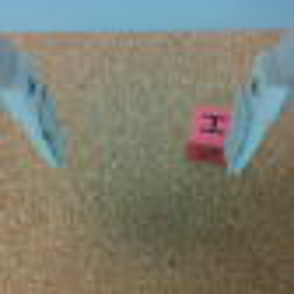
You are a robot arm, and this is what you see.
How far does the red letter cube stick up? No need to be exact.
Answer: 34 millimeters.
